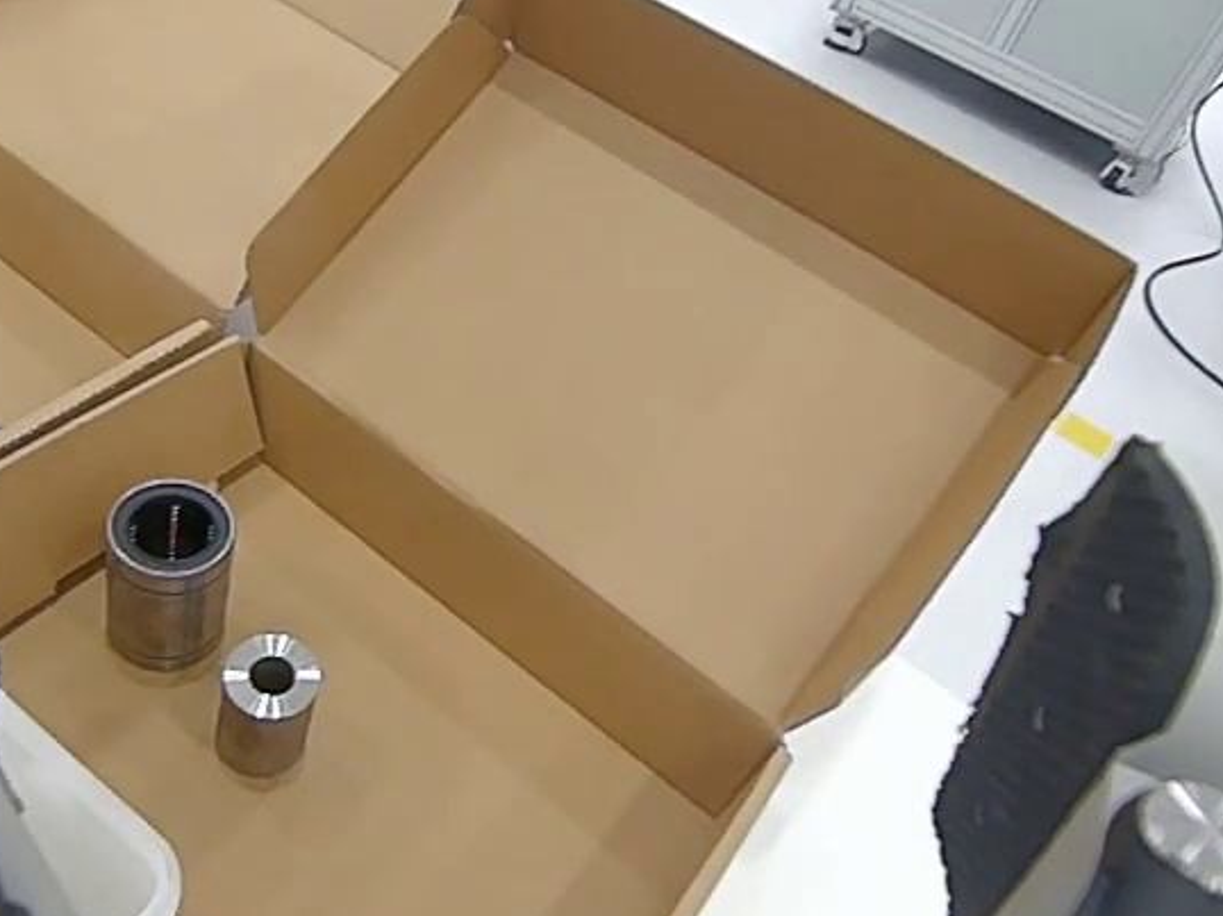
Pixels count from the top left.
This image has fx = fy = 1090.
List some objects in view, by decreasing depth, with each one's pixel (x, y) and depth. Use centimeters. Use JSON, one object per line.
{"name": "metal cylinder", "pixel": [169, 544], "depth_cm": 45.6}
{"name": "metal cylinder", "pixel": [271, 685], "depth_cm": 43.3}

